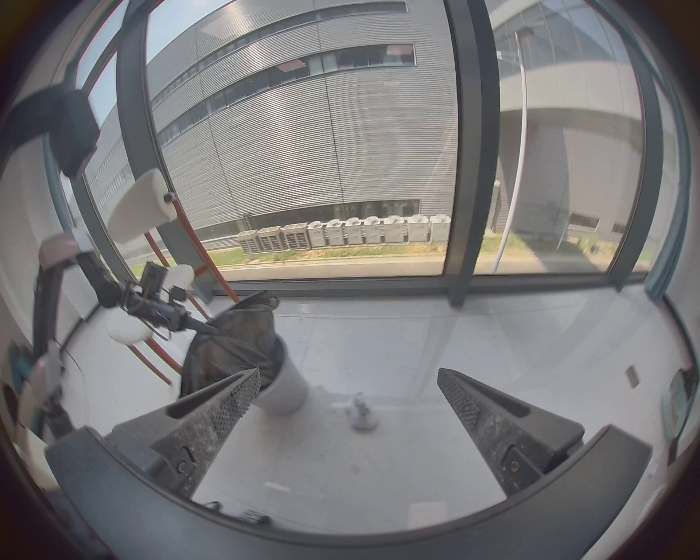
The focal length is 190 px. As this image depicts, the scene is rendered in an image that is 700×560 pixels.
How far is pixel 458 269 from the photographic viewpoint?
2.378 feet

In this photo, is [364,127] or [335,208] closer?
[364,127]

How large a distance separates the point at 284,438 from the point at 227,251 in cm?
100.8

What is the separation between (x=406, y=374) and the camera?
619mm

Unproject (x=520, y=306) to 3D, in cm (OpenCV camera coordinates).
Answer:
(85.4, 12.7, 73.7)

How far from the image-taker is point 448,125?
20.14 inches

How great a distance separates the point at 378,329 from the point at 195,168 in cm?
118.9

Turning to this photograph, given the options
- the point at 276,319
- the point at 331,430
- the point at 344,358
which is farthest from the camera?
the point at 276,319

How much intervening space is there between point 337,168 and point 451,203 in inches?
19.27

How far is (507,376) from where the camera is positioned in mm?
518

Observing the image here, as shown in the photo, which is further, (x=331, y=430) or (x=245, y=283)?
(x=245, y=283)

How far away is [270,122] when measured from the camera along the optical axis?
57.2 cm

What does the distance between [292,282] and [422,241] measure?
2.392ft

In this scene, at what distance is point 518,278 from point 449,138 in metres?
0.799

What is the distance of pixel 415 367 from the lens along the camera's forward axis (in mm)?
634

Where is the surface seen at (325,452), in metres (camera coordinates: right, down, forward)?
(-0.072, 0.520, 0.449)

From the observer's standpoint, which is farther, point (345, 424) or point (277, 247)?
point (277, 247)

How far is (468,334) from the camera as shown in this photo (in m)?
0.693

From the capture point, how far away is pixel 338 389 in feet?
2.012

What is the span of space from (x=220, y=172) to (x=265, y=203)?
28.3 cm

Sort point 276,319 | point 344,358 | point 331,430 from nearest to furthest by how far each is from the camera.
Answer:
point 331,430
point 344,358
point 276,319

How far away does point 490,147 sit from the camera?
412 millimetres

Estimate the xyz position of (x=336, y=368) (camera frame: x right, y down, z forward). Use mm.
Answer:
(-49, 332, 677)
